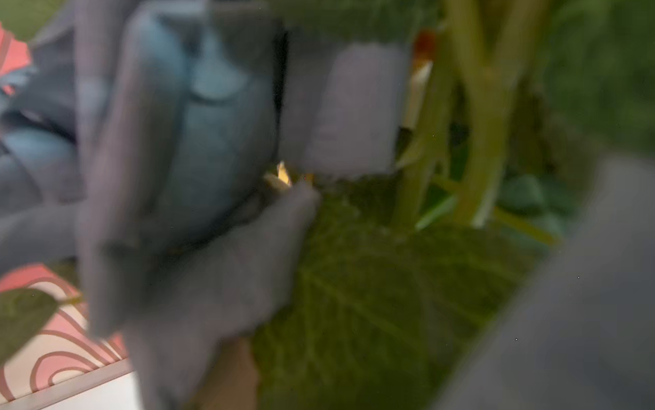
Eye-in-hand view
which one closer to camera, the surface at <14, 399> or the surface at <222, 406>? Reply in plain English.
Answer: Looking at the surface at <14, 399> and the surface at <222, 406>, what sits nearer the lens is the surface at <222, 406>.
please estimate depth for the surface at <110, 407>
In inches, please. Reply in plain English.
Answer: The surface at <110, 407> appears at a camera distance of 13.3 inches.
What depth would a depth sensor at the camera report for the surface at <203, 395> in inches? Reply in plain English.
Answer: Seen from the camera, the surface at <203, 395> lies at a depth of 2.2 inches.
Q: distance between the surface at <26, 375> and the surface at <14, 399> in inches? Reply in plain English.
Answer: In the real scene, the surface at <26, 375> and the surface at <14, 399> are separated by 0.8 inches, point to point.
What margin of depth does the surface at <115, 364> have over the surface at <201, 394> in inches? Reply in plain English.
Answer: The depth gap between the surface at <201, 394> and the farther surface at <115, 364> is 13.0 inches.
